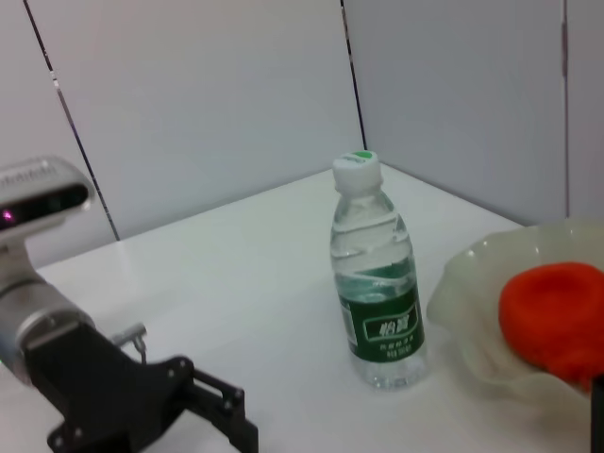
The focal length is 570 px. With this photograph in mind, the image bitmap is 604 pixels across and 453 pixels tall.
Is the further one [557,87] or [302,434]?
[557,87]

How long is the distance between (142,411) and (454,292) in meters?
0.249

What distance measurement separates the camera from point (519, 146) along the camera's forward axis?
23.11 inches

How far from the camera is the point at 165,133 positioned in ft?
2.611

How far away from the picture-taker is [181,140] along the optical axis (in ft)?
2.647

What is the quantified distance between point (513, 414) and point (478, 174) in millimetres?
339

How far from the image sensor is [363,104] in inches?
34.07

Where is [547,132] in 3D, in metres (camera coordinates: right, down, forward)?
(0.227, -0.090, 0.546)

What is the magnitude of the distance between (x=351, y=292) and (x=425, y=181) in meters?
0.422

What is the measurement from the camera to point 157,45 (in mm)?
748

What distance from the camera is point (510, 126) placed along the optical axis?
59.0cm

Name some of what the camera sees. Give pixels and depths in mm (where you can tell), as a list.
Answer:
- fruit plate (466, 303): 449 mm
- orange (552, 315): 402 mm
- clear bottle (377, 284)

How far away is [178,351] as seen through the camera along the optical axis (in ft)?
1.766

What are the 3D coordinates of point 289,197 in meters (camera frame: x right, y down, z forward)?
(-0.028, -0.044, 0.827)

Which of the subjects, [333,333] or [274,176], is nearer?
[333,333]

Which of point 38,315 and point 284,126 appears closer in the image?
point 38,315

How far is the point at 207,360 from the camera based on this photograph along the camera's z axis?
0.517m

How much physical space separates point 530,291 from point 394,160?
17.84 inches
